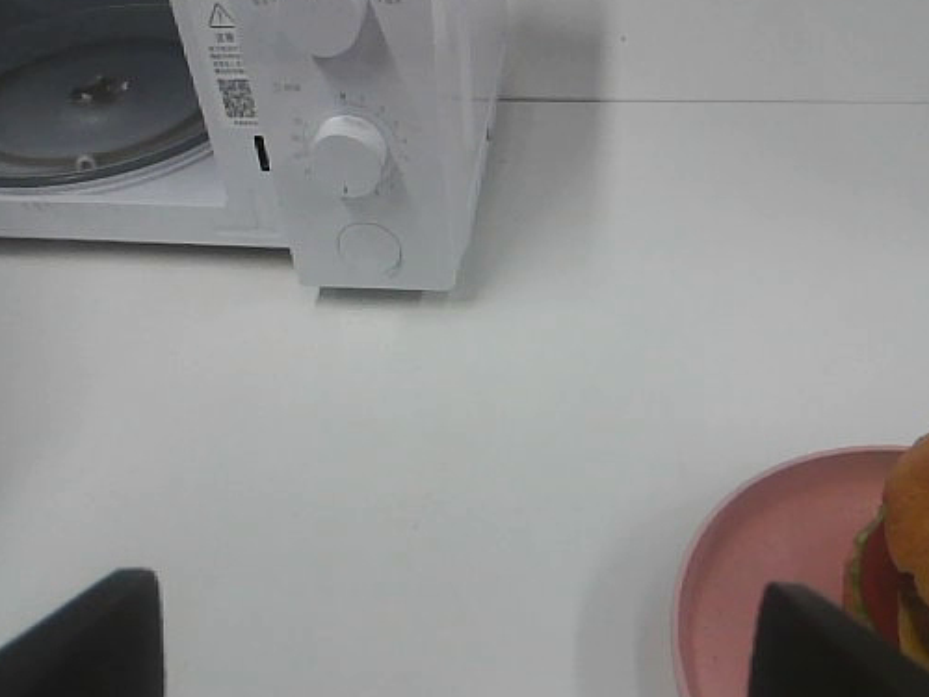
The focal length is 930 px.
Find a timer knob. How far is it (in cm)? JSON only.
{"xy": [320, 19], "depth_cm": 40.3}
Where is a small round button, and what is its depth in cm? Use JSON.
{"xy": [368, 248], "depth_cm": 51.1}
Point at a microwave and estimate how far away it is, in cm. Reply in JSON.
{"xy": [311, 121], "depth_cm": 45.8}
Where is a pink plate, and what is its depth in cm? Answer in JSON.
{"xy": [790, 525], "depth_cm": 39.7}
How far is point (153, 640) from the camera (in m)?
0.124
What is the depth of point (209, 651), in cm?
40.0
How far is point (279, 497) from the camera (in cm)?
45.4
